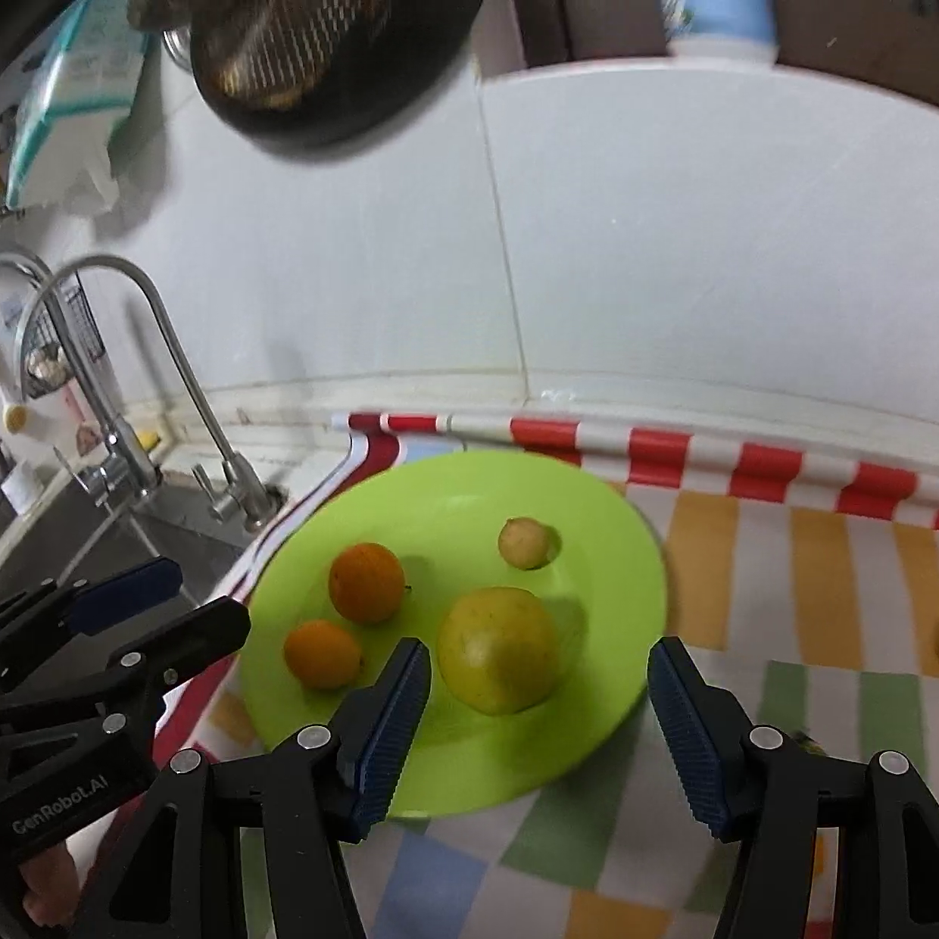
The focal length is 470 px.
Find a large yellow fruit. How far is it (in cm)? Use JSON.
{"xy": [496, 650], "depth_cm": 16.3}
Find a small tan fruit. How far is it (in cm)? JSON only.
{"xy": [525, 541], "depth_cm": 22.9}
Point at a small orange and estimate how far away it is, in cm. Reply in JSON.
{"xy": [366, 575], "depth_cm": 20.9}
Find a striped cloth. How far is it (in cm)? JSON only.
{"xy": [807, 603], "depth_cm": 20.5}
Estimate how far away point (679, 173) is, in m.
0.175
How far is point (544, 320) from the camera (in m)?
0.259
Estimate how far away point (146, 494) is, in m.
0.424
